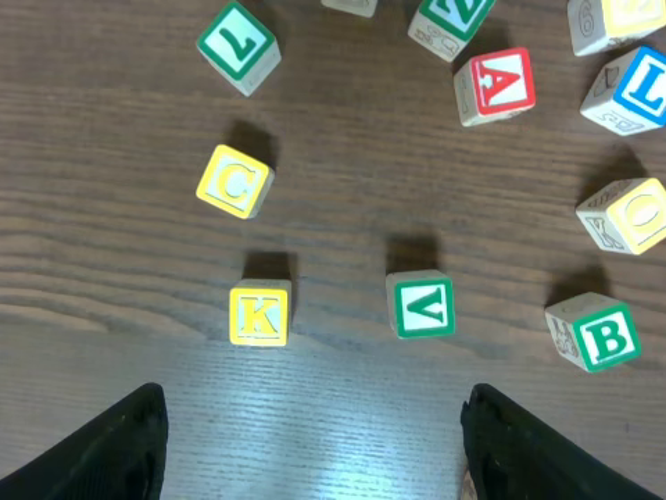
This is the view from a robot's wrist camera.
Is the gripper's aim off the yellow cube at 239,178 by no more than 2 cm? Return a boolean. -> False
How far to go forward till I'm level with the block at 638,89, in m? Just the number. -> 0.163
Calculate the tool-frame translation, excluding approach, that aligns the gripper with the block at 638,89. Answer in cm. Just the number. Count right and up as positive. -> +16.2, +4.7
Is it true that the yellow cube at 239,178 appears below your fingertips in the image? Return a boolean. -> False
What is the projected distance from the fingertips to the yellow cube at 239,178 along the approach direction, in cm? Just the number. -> 15.2
